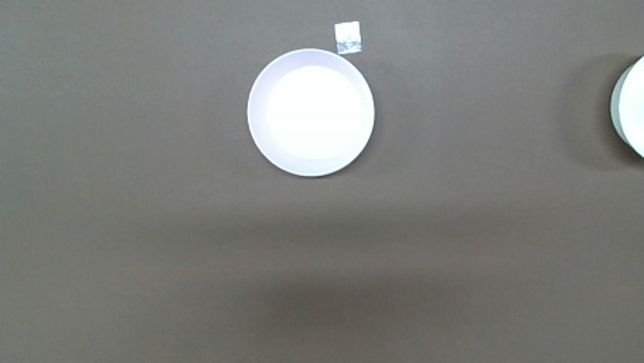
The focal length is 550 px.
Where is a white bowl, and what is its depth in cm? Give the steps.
Pixel: (312, 114)
Opposite edges: (311, 48), (311, 176)
Size in the image = 176 - 48 = 128 px
True size ≈ 12.6 cm
Distance from the camera = focal length · true size / size in the image = 550 · 12.6 / 128 = 54.1 cm
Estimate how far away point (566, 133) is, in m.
0.562
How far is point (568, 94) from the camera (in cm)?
55.7
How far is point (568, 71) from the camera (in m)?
0.555
